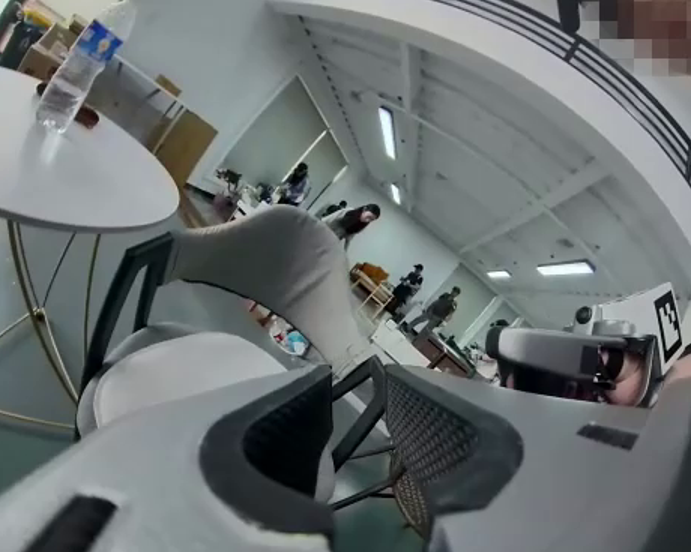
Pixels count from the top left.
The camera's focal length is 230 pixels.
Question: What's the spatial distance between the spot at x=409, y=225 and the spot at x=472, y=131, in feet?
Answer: approx. 8.6 ft

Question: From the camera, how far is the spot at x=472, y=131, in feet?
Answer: approx. 6.8 ft

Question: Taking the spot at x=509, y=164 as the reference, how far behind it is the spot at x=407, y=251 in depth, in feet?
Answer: approx. 8.3 ft

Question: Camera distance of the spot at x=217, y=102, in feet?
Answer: approx. 7.7 ft

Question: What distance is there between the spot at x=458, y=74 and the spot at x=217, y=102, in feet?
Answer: approx. 9.7 ft

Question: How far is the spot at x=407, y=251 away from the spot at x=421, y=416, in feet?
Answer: approx. 15.4 ft

